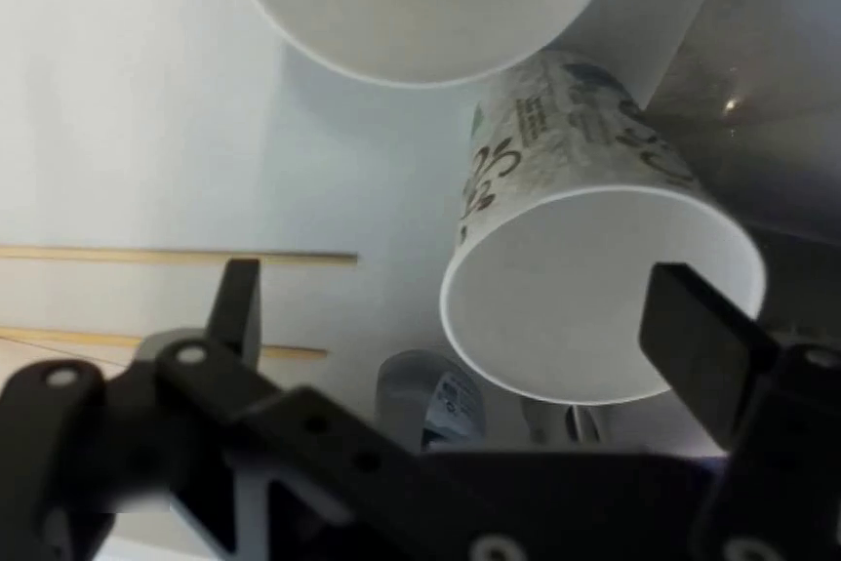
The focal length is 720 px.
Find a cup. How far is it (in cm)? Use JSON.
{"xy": [578, 220], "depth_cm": 25.5}
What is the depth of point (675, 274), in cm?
14.9
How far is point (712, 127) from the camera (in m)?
0.486
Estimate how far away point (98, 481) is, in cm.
10.7
